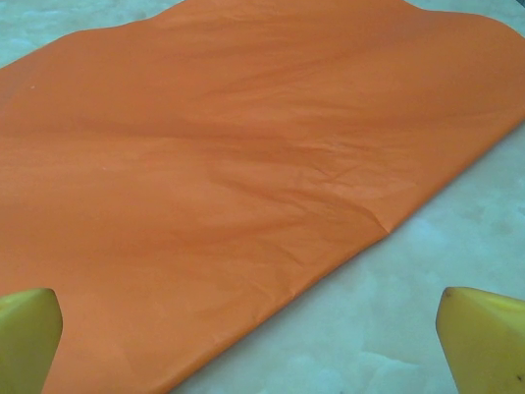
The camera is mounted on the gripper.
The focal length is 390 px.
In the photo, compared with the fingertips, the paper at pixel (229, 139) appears higher.
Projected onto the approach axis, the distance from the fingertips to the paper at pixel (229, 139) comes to 16.1 centimetres.
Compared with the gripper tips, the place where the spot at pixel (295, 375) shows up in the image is lower.
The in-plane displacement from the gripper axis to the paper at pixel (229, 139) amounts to 1.2 centimetres to the left and 2.2 centimetres down.
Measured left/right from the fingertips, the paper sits 1.2 centimetres to the left.
